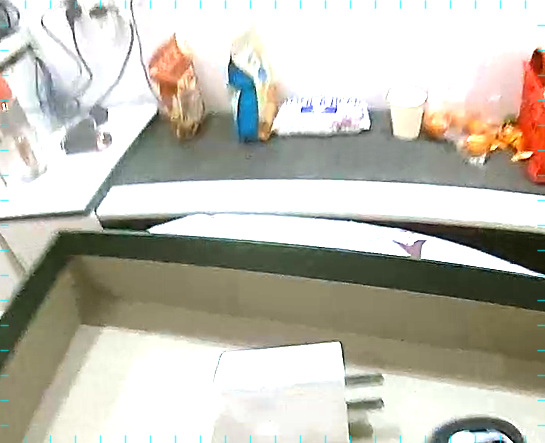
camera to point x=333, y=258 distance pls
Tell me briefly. About 0.207 m from the camera.
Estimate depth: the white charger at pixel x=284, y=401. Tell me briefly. Around 0.184 m.
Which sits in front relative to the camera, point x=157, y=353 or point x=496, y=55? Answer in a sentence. Point x=157, y=353 sits closer.
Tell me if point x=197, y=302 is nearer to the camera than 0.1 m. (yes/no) No.
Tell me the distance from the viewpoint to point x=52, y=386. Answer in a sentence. It's roughly 0.236 m from the lens.
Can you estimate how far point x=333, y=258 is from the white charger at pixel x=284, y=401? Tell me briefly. Somewhere around 0.064 m.
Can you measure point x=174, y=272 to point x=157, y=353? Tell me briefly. approx 0.044 m
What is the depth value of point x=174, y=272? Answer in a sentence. The depth is 0.239 m.
